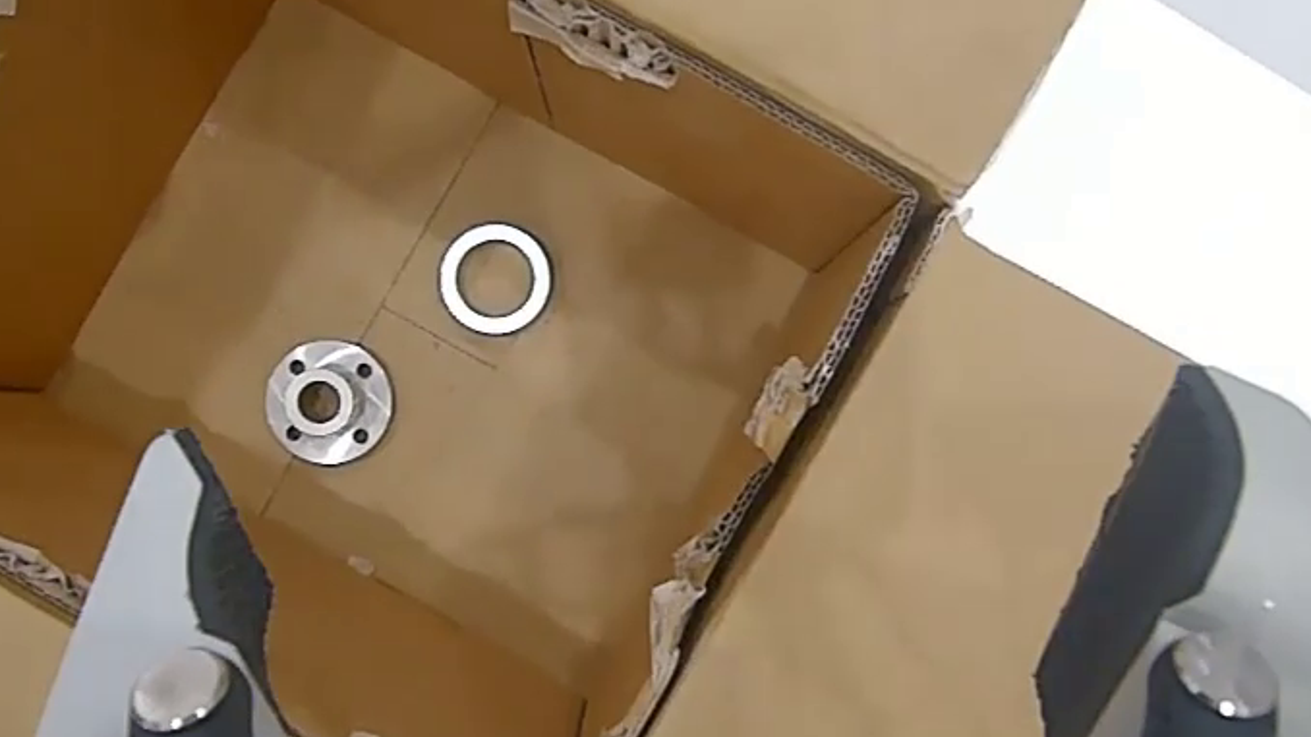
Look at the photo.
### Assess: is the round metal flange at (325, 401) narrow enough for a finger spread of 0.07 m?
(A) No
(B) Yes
B

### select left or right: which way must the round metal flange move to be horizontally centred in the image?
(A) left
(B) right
B

